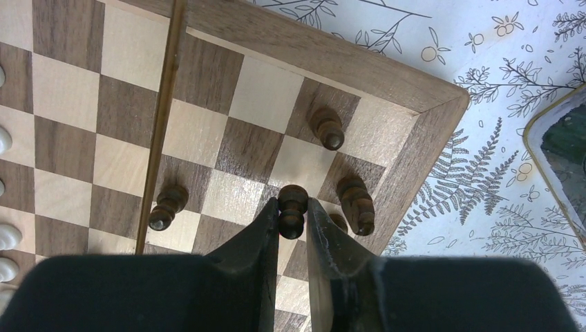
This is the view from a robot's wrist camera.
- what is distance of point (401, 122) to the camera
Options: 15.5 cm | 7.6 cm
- 15.5 cm
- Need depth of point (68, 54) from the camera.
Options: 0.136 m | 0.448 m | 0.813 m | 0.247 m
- 0.136 m
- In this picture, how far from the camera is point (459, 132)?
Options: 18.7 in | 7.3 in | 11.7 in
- 7.3 in
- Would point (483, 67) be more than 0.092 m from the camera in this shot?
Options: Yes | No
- Yes
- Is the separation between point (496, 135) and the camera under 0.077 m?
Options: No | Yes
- No
